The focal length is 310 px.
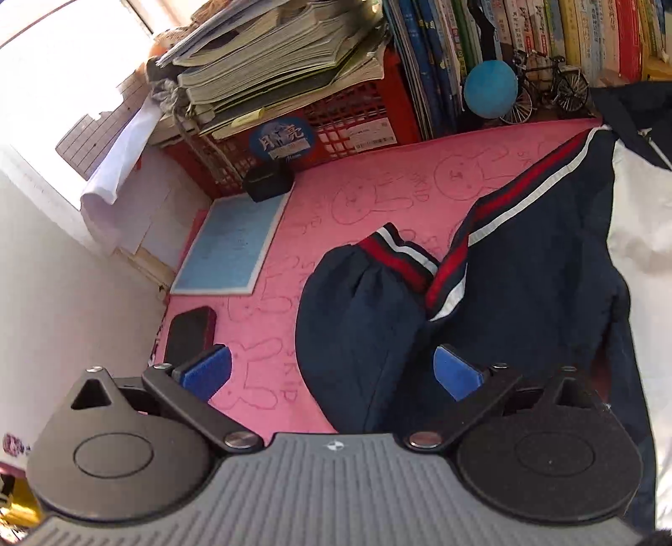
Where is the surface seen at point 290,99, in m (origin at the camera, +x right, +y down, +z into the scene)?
(-0.045, -0.165, 0.268)

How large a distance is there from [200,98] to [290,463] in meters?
0.40

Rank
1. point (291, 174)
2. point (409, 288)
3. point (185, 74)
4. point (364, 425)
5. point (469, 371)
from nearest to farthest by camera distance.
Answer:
point (469, 371)
point (364, 425)
point (409, 288)
point (185, 74)
point (291, 174)

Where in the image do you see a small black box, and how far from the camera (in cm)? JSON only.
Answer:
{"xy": [269, 183], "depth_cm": 42.3}

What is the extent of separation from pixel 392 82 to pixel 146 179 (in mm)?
378

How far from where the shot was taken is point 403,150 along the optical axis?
0.38 meters

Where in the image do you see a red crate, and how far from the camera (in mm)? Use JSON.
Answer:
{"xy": [336, 126], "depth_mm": 374}

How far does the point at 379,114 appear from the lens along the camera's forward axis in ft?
1.15

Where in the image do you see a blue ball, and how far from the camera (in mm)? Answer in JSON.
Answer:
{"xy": [490, 89], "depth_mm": 277}

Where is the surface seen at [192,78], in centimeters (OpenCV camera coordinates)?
(-17.6, -23.2, 29.4)

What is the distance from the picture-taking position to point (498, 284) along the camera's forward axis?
0.741 feet

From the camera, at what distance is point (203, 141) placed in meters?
0.40

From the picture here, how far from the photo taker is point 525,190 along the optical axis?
0.26 m

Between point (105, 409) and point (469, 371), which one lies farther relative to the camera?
point (469, 371)

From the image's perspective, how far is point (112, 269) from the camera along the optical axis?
347mm

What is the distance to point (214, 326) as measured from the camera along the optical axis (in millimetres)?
351

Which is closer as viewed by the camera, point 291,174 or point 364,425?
point 364,425

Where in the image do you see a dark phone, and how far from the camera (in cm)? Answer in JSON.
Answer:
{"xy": [189, 332], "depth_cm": 34.7}

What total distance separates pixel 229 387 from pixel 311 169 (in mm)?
316

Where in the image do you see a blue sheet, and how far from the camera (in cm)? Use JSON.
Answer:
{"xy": [235, 248], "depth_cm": 41.3}

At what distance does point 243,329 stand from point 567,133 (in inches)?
18.06

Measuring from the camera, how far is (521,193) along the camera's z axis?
10.27 inches
